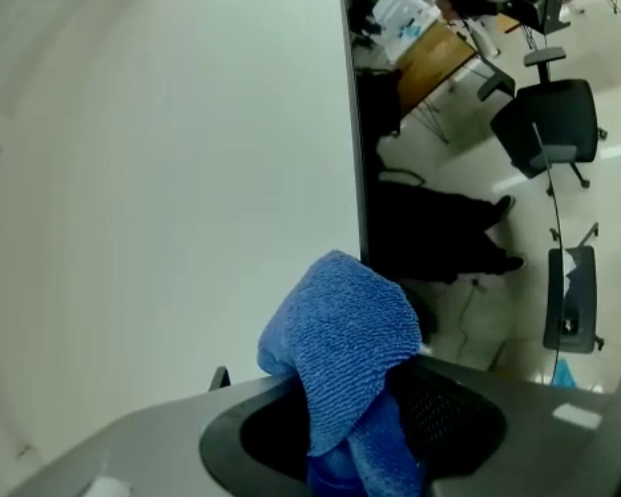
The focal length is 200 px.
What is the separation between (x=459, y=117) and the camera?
140.4 centimetres

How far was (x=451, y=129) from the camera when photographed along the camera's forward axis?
1.495 m

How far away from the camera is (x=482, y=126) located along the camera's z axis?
3.971ft

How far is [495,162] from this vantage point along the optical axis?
3.728 feet

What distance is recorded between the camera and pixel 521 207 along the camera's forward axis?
954mm

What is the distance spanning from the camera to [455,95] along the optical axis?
1404 mm

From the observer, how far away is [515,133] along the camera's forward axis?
0.696 metres
